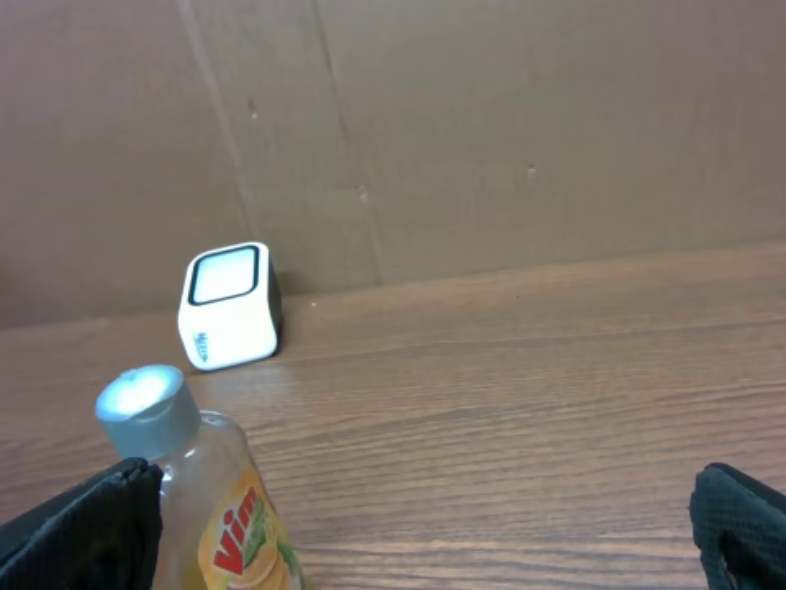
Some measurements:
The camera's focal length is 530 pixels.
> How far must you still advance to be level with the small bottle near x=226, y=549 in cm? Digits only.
7.7
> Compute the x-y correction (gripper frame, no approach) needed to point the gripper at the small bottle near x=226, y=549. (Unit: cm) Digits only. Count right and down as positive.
[-8.5, +11.0]
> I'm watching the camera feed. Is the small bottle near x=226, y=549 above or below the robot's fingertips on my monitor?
below
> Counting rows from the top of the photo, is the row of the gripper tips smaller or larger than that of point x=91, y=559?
smaller
